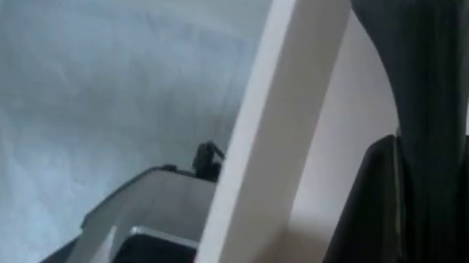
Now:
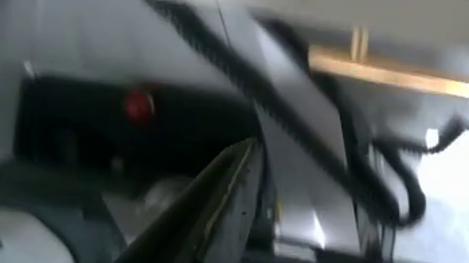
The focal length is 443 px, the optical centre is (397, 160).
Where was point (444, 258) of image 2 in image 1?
out of view
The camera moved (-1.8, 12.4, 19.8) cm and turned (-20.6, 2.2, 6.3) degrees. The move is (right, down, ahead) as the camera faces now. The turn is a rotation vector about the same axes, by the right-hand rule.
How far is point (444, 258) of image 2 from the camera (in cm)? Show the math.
Match in image 1: out of view, so can't triangulate
Depth ≈ 83.9 cm
